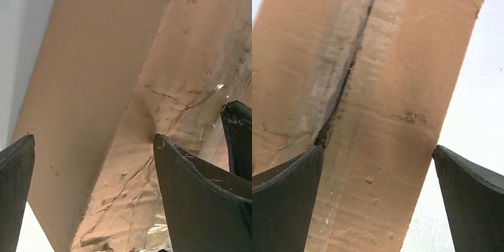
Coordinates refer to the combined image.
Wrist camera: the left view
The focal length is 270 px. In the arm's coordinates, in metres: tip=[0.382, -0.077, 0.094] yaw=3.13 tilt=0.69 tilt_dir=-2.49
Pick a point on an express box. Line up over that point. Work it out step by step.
Express box: pixel (104, 37)
Spot straight below the gripper: (90, 132)
Offset right in the image ≈ 0.014 m
Offset up in the image ≈ 0.050 m
Image right, in the arm's axes = (cos(yaw), sin(yaw)) = (cos(3.13), sin(3.13)) = (-1.000, 0.012)
Image up, in the arm's axes = (-sin(yaw), cos(yaw)) = (-0.012, -1.000)
Move = offset right · image right + offset up · image up = 0.014 · (-1.000, 0.012) + 0.050 · (-0.012, -1.000) = (-0.015, -0.050) m
New position = tip + move = (0.382, -0.077) + (-0.015, -0.050) = (0.367, -0.127) m
Distance to move = √((-0.015)² + (-0.050)²) = 0.052 m
Lined up before the move (within 0.02 m)? 0.052 ≥ 0.02, so no
